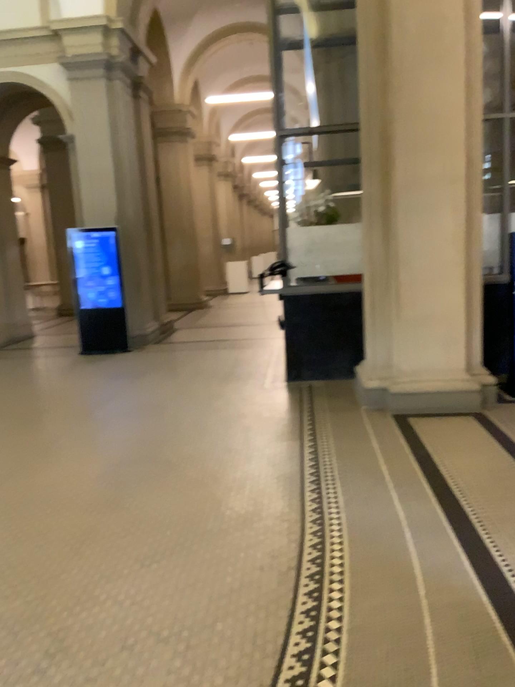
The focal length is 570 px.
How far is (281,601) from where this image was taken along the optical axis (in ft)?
7.56

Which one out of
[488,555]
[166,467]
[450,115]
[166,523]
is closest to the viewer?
[488,555]

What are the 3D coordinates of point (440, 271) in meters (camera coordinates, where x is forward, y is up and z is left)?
(4.61, 0.56, -1.45)

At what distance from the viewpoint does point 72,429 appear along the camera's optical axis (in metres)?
4.68

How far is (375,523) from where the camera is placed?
2.88 meters

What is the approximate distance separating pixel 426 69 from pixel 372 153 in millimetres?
703

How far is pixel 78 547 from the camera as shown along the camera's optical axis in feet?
9.22

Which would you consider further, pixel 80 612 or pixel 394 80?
pixel 394 80

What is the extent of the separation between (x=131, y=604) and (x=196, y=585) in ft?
0.89

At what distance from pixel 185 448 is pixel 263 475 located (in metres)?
0.79

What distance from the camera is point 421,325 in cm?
468

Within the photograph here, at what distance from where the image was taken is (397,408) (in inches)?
185

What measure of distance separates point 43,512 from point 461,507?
89.6 inches

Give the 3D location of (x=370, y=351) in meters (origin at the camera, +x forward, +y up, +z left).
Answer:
(4.84, -0.08, -0.94)

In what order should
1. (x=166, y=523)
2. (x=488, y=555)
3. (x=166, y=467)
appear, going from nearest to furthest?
(x=488, y=555)
(x=166, y=523)
(x=166, y=467)

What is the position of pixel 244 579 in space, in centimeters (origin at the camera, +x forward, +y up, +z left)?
(246, -102, 6)

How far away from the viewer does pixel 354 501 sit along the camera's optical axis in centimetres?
312

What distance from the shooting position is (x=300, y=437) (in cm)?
418

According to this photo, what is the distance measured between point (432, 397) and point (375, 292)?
0.97 metres

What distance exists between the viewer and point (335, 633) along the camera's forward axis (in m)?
2.10

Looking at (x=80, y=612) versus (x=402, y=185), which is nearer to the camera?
(x=80, y=612)

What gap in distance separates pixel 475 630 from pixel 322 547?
0.77 meters
